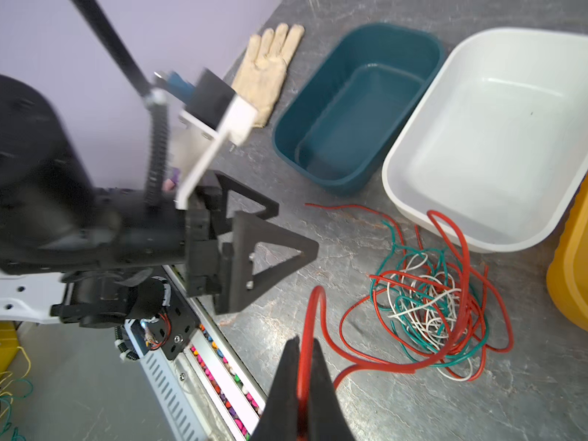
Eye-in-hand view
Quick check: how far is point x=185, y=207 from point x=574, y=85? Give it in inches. 17.0
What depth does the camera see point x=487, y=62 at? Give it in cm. 31.0
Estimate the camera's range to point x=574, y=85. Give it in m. 0.269
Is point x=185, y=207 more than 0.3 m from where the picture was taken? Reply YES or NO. NO
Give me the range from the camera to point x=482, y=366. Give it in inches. 9.9
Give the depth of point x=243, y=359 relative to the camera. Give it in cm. 35.9
